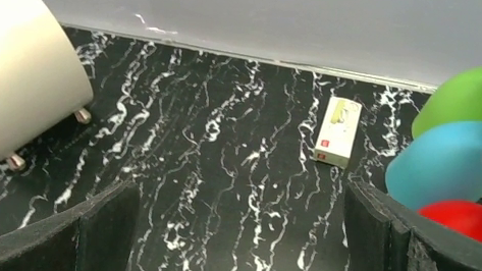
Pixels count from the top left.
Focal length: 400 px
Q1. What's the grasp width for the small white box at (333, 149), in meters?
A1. 0.053

